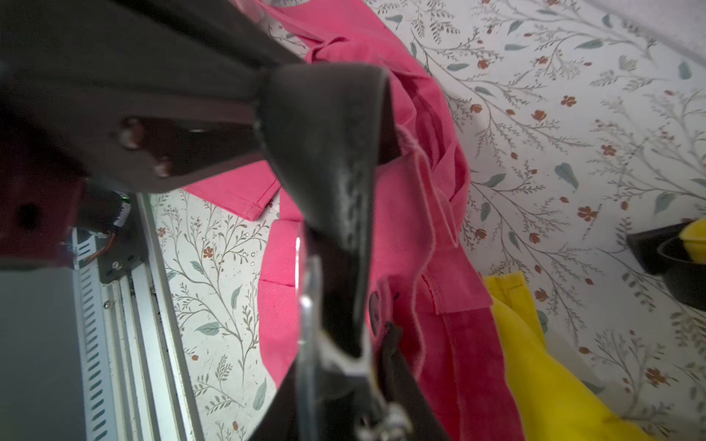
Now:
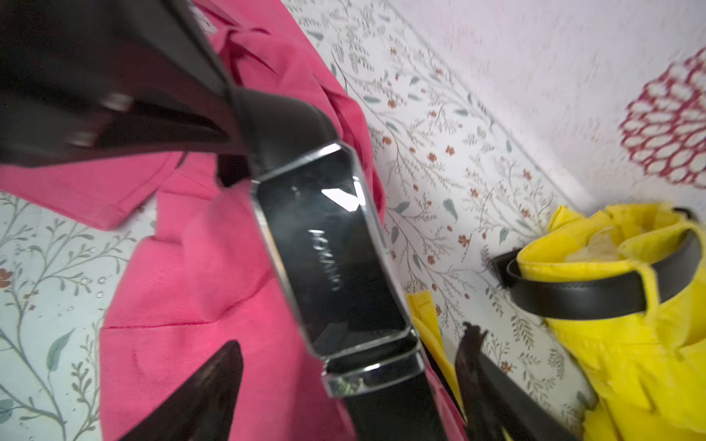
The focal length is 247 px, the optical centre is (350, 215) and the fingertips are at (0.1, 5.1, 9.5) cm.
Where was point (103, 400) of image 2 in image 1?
[260, 330]
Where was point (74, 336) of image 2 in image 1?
[242, 289]
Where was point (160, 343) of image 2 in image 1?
[286, 296]
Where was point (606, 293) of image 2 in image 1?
out of view
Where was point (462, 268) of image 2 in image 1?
[583, 248]
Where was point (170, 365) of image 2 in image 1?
[292, 312]
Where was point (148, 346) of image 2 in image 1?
[280, 298]
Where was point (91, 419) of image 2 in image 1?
[253, 342]
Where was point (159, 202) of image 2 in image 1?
[280, 198]
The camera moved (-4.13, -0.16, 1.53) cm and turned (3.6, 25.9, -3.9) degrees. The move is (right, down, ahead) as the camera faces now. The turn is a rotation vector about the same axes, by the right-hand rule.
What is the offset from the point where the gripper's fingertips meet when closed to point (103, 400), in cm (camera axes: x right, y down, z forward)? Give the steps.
In image 1: (260, 330)
Lens distortion: small, but non-square pixels can throw off triangulation
Estimated depth ≈ 16.9 cm
Right of the camera ≈ -16.9 cm
Down from the camera ≈ 11.8 cm
Offset = (right, down, depth) - fingertips = (-16.9, 11.8, 16.9) - (0.1, 5.1, 9.5) = (-17.0, 6.7, 7.4) cm
Would the fingertips close on that exact spot? no
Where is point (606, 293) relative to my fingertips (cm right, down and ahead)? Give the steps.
In image 1: out of view, so can't triangulate
Estimated depth ≈ 22.3 cm
Right of the camera ≈ 23.2 cm
Down from the camera ≈ 6.5 cm
Offset = (right, down, depth) - fingertips = (23.2, 6.5, 22.3) - (0.1, 5.1, 9.5) = (23.1, 1.4, 12.8) cm
Would the fingertips close on that exact spot? no
